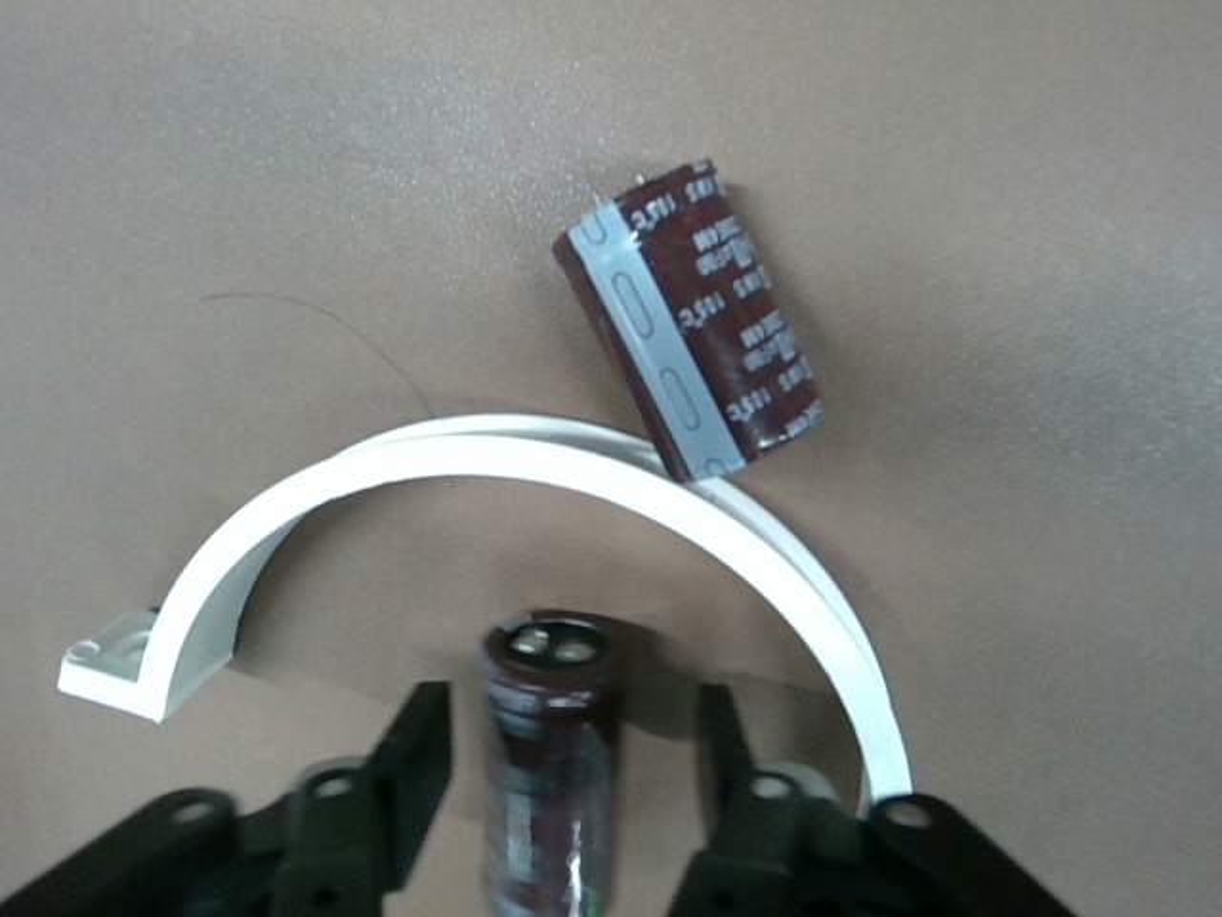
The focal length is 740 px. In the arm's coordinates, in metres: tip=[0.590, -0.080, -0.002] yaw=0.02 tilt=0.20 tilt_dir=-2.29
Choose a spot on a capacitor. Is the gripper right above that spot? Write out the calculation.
Capacitor: pixel (554, 663)
Where the gripper would land: (570, 746)
Gap right in the image ≈ 0.001 m
Gap up in the image ≈ 0.028 m
Image right, in the arm's axes = (cos(yaw), sin(yaw)) = (cos(0.02), sin(0.02)) = (1.000, 0.020)
Image up, in the arm's axes = (-sin(yaw), cos(yaw)) = (-0.020, 1.000)
Move = gap right * image right + gap up * image up = 0.001 * (1.000, 0.020) + 0.028 * (-0.020, 1.000) = (0.000, 0.028) m
Target = tip + move = (0.590, -0.080) + (0.000, 0.028) = (0.590, -0.052) m
Distance to move = sqrt(0.000^2 + 0.028^2) = 0.028 m
Lined up (within 0.02 m)? 0.028 >= 0.02, so no
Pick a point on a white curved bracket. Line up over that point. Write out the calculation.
White curved bracket: pixel (142, 667)
Where the gripper would land: (570, 746)
Gap right in the image ≈ -0.087 m
Gap up in the image ≈ 0.025 m
Image right, in the arm's axes = (cos(yaw), sin(yaw)) = (cos(0.02), sin(0.02)) = (1.000, 0.020)
Image up, in the arm's axes = (-sin(yaw), cos(yaw)) = (-0.020, 1.000)
Move = gap right * image right + gap up * image up = -0.087 * (1.000, 0.020) + 0.025 * (-0.020, 1.000) = (-0.087, 0.023) m
Target = tip + move = (0.590, -0.080) + (-0.087, 0.023) = (0.503, -0.057) m
Distance to move = sqrt((-0.087)^2 + 0.023^2) = 0.090 m
Already lined up (within 0.02 m)? 0.090 >= 0.02, so no
